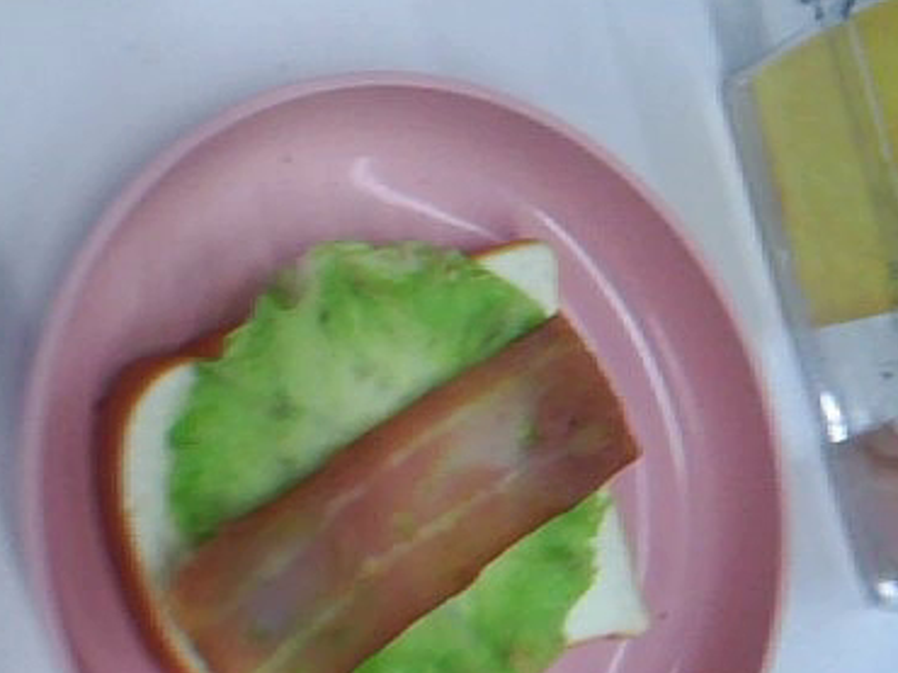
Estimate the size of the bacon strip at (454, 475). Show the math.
Physical size ≈ 12.0 cm
Endpoints: (206, 660), (599, 369)
Size in the image = √((599 - 206)² + (660 - 369)²) = 489 px
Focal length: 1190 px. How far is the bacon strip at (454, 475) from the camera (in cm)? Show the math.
Depth = focal length × physical size / size in the image = 1190 × 12.0 / 489 = 29.2 cm
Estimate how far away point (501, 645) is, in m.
0.296
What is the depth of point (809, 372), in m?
0.378
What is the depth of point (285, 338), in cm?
27.1
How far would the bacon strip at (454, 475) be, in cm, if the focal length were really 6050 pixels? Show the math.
Depth = focal length × physical size / size in the image = 6050 × 12.0 / 489 = 148.5 cm
